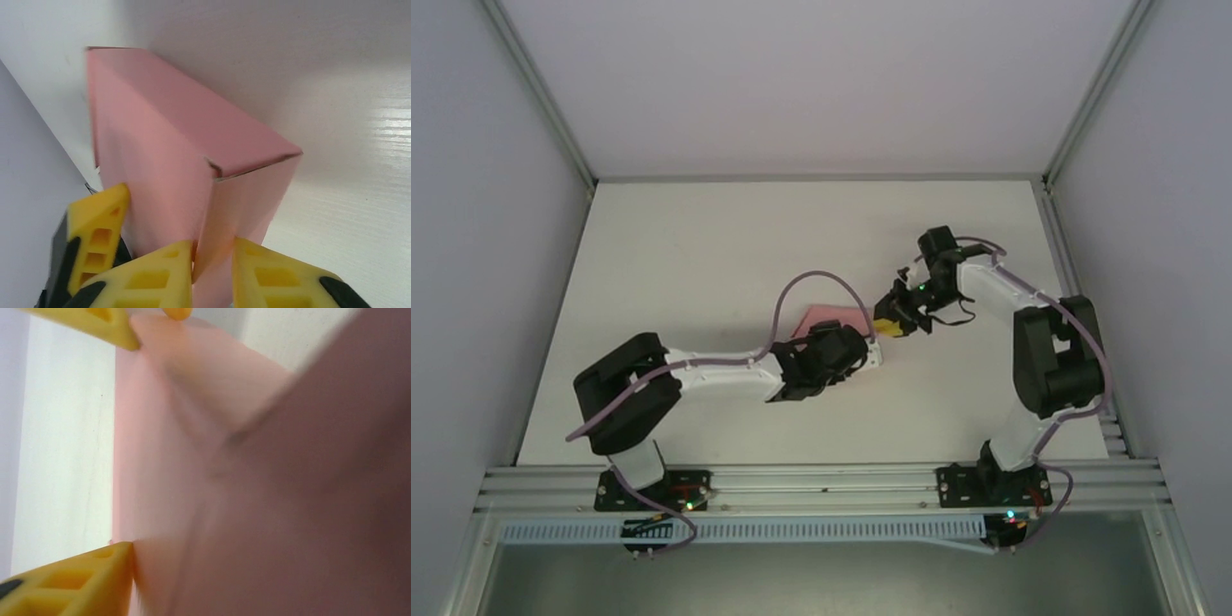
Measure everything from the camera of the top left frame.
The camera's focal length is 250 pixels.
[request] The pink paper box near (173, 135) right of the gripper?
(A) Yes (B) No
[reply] B
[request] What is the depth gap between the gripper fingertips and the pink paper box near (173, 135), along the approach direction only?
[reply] 0.011 meters.
